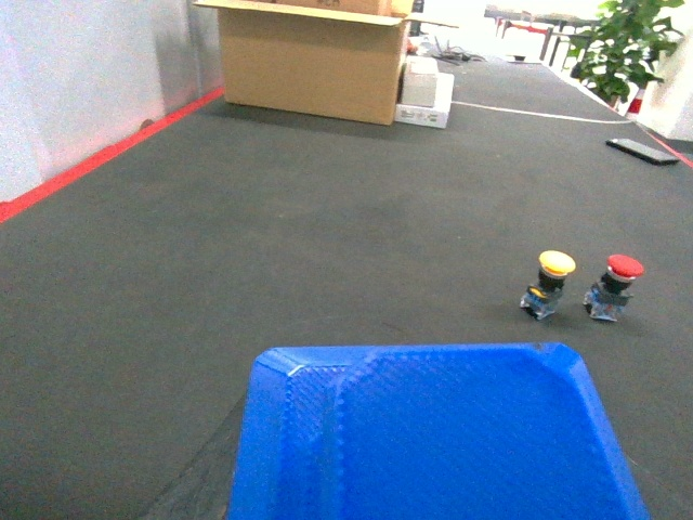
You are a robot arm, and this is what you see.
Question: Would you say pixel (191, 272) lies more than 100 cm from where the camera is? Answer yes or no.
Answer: No

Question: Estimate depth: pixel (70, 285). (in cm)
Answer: 52.3 cm or so.

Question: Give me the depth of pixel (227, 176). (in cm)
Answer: Somewhere near 81.1 cm.

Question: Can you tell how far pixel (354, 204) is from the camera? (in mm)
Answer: Estimated at 757 mm.

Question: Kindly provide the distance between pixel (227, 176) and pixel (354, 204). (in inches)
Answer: The distance is about 9.8 in.

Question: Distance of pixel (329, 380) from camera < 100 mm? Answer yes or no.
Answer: Yes

